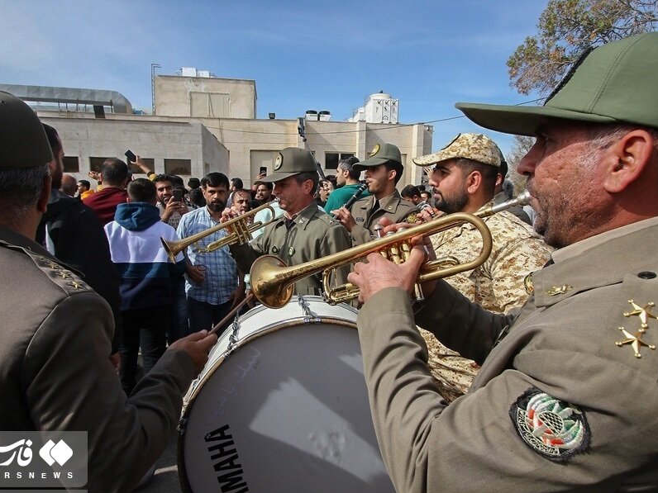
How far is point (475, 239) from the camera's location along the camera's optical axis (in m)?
2.68

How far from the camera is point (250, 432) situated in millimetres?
2191

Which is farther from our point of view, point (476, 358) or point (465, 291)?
point (465, 291)

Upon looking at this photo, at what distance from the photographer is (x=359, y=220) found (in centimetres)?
639

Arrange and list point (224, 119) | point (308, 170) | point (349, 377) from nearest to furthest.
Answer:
point (349, 377) → point (308, 170) → point (224, 119)

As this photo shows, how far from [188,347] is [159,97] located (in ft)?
148

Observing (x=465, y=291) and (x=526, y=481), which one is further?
(x=465, y=291)

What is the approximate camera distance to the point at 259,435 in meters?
2.20

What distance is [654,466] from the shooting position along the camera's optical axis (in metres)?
0.90

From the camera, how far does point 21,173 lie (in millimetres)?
1488

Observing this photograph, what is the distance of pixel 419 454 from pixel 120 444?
2.96 feet

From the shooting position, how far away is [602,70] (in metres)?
1.16

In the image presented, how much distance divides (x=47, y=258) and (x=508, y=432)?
143 cm

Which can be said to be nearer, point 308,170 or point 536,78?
point 308,170

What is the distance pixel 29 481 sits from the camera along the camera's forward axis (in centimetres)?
141

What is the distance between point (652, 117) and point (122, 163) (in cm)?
478

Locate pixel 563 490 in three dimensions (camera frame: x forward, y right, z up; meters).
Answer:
(0.91, 0.49, -0.52)

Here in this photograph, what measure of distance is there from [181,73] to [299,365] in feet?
158

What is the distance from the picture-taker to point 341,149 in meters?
41.0

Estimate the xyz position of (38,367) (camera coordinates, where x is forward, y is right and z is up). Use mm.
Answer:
(1229, -777, -325)

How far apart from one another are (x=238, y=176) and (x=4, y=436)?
38.9m

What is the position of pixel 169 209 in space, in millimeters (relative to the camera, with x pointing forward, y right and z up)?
(6553, -2263, 526)

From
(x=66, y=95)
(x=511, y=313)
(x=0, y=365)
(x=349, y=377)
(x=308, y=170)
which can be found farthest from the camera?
(x=66, y=95)
